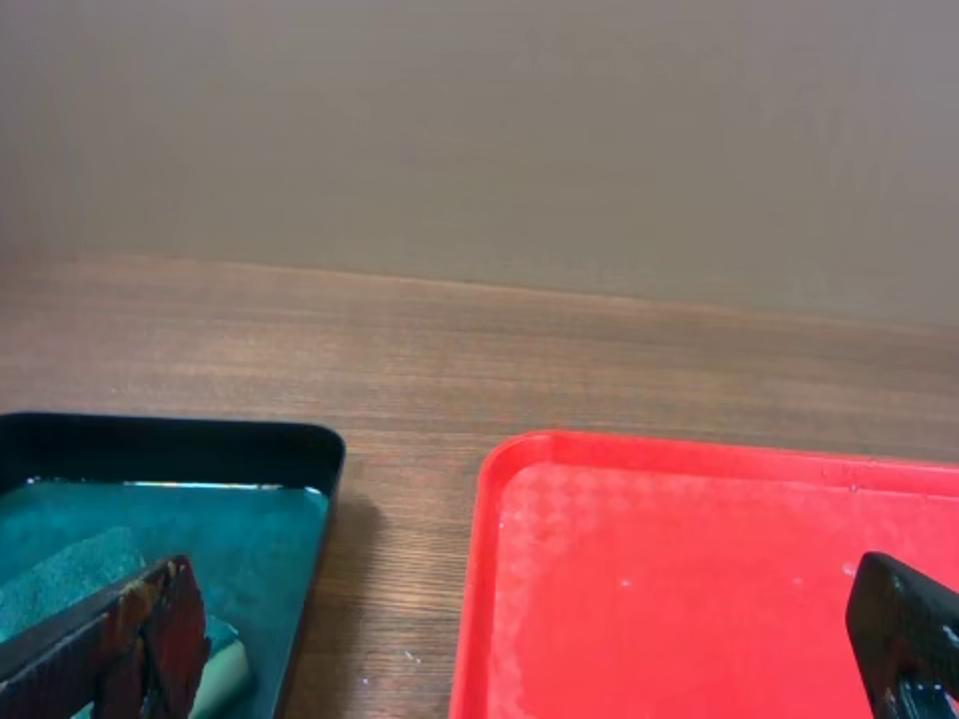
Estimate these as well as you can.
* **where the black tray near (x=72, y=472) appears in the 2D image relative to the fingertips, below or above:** Above.
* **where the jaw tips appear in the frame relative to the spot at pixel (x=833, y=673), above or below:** Above.
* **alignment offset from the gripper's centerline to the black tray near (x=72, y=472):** 9 inches left / 5 inches down.
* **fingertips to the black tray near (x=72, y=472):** 13 inches.
